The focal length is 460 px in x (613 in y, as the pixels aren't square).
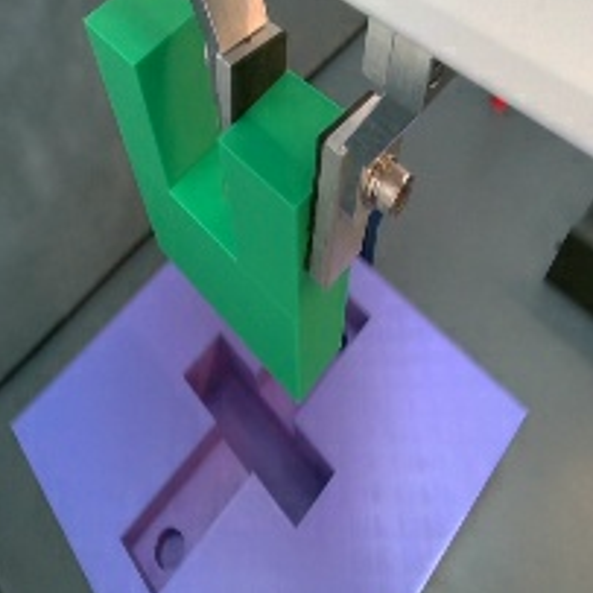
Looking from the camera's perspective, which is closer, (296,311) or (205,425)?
(296,311)

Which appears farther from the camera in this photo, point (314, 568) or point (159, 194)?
point (314, 568)

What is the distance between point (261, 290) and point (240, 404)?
17.6 cm

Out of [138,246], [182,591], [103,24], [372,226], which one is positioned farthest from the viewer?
[138,246]

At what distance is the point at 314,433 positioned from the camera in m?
0.277

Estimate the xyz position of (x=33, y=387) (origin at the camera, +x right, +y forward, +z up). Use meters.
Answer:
(-0.215, 0.356, -0.056)

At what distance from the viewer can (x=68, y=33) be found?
367 millimetres

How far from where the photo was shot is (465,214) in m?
0.411

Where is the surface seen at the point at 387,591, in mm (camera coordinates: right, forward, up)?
(47, 239, -115)

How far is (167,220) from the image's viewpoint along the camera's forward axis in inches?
8.01

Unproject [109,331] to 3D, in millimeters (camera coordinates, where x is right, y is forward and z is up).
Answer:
(-131, 311, -18)

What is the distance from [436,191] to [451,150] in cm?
4.3

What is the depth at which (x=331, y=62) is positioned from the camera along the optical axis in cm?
50.9

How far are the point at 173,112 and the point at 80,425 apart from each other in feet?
0.613

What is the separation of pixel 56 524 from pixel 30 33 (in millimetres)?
289

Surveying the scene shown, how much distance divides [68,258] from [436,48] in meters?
0.372

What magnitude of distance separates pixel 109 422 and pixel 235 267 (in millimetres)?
162

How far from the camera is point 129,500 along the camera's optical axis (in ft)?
0.860

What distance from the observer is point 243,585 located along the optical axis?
0.242m

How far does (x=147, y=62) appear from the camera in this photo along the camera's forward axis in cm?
15.1

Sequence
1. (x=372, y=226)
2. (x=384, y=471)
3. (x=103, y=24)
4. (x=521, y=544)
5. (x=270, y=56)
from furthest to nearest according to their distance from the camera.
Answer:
(x=372, y=226) > (x=521, y=544) > (x=384, y=471) > (x=103, y=24) > (x=270, y=56)

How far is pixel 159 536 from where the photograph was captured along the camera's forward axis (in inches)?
10.74
